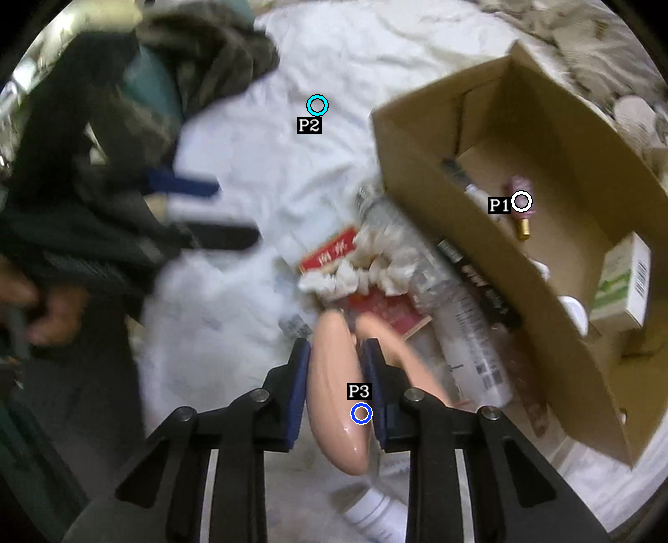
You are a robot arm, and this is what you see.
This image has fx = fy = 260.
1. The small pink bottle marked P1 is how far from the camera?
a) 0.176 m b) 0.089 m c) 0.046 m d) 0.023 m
a) 0.176 m
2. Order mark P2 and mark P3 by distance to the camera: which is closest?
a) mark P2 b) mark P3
b) mark P3
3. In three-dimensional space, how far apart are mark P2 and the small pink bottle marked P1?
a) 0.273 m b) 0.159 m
a) 0.273 m
